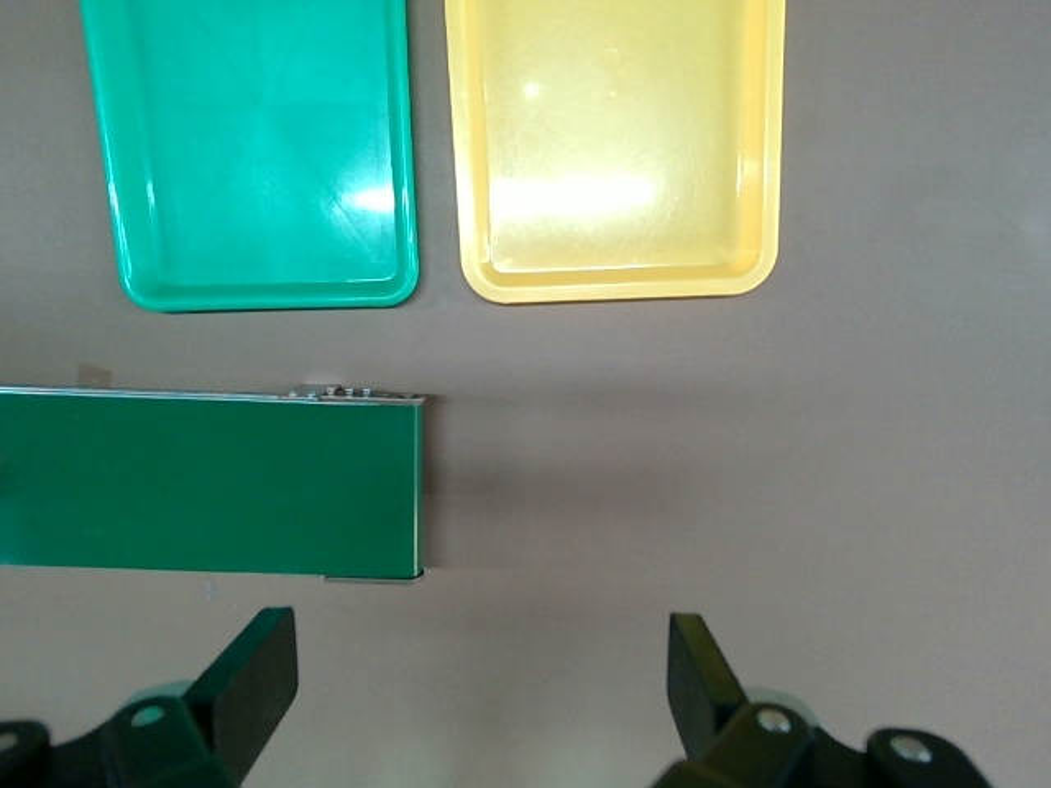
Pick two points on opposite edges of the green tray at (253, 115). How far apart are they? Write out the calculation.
True size ~ 24.9 cm
Edge pixels: (104, 156), (409, 149)
Size in the image = sqrt((409 - 104)**2 + (156 - 149)**2) = 305 px
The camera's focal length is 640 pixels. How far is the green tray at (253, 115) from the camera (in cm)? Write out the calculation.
Depth = focal length * true size / size in the image = 640 * 24.9 / 305 = 52.2 cm
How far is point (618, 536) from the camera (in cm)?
60.1
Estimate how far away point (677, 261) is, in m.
0.556
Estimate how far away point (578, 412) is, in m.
0.579
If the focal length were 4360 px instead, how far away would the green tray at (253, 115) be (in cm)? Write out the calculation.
Depth = focal length * true size / size in the image = 4360 * 24.9 / 305 = 355.9 cm
